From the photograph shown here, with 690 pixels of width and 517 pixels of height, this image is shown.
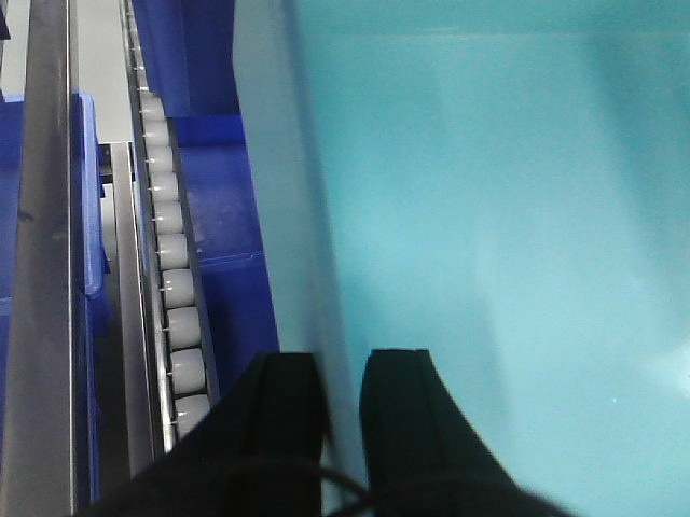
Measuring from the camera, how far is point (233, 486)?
0.217ft

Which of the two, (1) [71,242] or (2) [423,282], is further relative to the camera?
(1) [71,242]

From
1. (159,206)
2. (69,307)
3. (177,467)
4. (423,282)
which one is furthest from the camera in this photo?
(159,206)

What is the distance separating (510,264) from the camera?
21.4 cm

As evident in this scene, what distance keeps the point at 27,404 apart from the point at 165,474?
294 mm

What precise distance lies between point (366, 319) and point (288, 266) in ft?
0.233

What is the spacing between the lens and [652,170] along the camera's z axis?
23.9 cm

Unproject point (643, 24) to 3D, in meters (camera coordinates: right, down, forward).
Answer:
(0.141, -0.096, 0.243)

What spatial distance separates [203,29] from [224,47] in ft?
0.077

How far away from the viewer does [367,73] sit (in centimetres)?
21.7

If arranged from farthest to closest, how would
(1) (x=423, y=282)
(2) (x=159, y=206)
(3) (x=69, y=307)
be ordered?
(2) (x=159, y=206) → (3) (x=69, y=307) → (1) (x=423, y=282)

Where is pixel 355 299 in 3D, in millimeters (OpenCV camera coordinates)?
(9, 25, 204)

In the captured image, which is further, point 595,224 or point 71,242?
point 71,242

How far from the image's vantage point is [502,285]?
21.2cm

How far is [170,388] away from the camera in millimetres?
390

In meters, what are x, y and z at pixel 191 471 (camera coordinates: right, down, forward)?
(-0.018, 0.030, 0.068)

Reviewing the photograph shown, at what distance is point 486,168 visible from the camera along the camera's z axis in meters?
0.218

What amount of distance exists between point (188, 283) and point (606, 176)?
12.54 inches

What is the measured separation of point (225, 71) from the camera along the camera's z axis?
17.34 inches

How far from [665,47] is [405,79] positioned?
133mm

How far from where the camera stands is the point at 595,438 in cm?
20.6

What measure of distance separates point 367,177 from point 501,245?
6.1 cm
